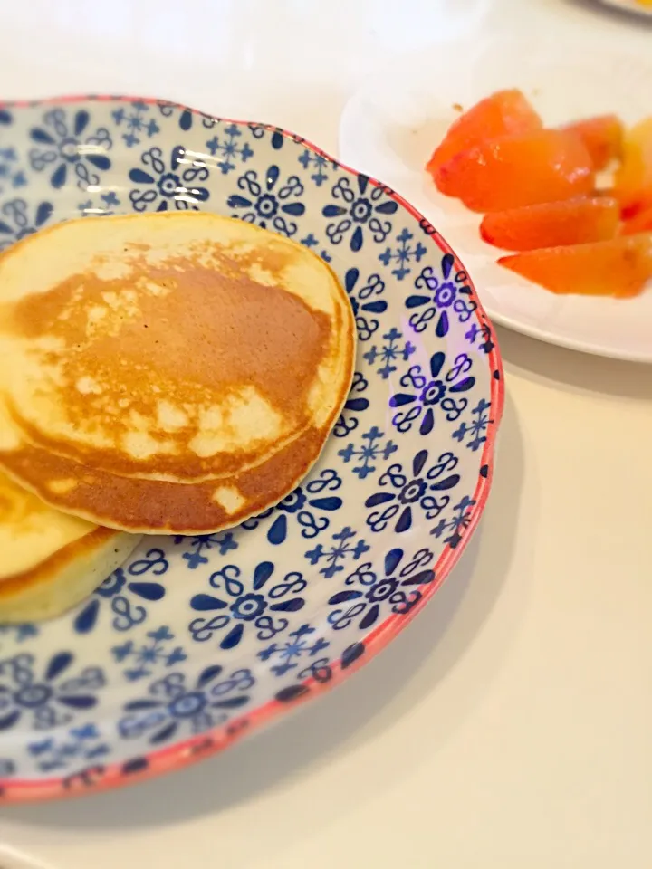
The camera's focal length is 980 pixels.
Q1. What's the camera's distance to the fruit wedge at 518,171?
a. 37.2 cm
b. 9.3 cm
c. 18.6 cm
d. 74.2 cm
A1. a

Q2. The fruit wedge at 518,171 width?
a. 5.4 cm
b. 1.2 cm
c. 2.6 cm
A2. c

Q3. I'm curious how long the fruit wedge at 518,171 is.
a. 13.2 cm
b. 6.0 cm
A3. b

